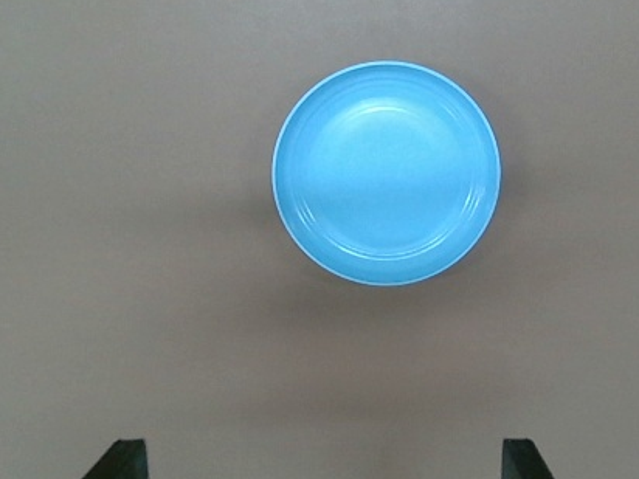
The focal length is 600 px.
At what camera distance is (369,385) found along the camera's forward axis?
0.596 m

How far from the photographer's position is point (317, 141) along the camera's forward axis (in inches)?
20.86

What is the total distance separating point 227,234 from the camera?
0.565m

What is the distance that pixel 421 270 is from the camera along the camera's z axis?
0.543 m

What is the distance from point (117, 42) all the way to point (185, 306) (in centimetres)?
24.5

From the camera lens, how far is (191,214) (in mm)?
562

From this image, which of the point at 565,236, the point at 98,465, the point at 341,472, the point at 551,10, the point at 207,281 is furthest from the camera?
the point at 341,472

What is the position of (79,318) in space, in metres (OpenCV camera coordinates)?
(-0.230, 0.076, 0.598)

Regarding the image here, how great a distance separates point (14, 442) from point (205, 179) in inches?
13.71

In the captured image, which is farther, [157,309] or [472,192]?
[157,309]

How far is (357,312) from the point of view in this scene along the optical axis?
0.576 m

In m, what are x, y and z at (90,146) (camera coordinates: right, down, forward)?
(-0.204, -0.084, 0.551)

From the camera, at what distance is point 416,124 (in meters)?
0.520

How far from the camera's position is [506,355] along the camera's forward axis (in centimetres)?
57.8

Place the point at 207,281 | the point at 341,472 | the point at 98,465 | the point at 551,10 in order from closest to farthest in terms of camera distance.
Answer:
1. the point at 98,465
2. the point at 551,10
3. the point at 207,281
4. the point at 341,472

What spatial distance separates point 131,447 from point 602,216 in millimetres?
495

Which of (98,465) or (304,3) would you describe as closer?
(98,465)

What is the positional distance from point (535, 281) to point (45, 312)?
0.470m

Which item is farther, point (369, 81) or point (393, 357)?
point (393, 357)

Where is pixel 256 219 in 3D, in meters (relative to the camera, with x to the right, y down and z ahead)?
(-0.057, -0.019, 0.559)

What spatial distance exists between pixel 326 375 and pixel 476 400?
0.152 meters

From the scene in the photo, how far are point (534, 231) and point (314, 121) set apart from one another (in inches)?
8.88

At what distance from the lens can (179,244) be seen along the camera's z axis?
0.570 meters
